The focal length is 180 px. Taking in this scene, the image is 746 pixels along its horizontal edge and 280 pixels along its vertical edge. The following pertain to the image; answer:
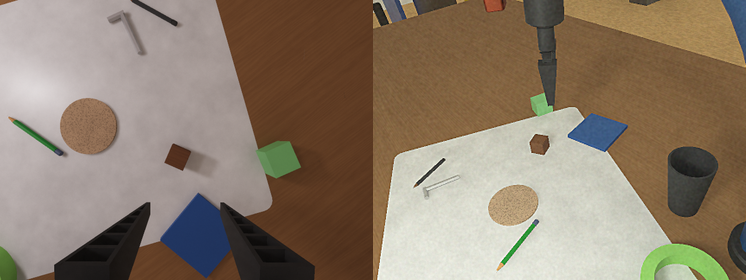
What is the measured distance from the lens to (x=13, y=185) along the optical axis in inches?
11.48

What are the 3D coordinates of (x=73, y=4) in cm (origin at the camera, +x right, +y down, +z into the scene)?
(-18.1, -21.8, 28.9)

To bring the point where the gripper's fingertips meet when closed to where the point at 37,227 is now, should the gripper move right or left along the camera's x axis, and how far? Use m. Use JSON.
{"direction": "left", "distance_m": 0.241}

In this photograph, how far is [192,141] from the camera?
29.1 centimetres

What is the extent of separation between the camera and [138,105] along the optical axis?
290 mm

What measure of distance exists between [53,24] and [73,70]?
0.081 metres

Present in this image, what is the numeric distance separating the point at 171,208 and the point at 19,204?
0.247 metres

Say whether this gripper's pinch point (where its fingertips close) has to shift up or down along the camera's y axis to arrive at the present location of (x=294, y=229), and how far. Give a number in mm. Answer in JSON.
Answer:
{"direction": "down", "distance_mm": 81}

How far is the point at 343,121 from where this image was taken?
0.955ft

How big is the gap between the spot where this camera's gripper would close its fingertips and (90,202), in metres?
0.201

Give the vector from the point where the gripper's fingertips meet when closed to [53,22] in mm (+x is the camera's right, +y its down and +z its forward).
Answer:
(-213, -253, 120)

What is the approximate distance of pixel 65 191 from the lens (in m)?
0.292

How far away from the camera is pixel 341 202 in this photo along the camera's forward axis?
0.292m

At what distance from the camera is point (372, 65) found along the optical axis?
0.290m

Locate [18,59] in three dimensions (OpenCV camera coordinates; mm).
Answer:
(-270, -129, 290)

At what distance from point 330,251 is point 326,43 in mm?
338

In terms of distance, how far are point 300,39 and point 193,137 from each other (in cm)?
23.6

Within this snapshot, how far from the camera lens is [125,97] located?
290 millimetres

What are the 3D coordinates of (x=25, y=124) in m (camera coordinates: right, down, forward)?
(-0.261, -0.025, 0.291)

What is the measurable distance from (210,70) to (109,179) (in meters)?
0.240

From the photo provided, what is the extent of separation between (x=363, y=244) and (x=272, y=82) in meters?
0.303

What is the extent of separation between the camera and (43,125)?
0.291 m
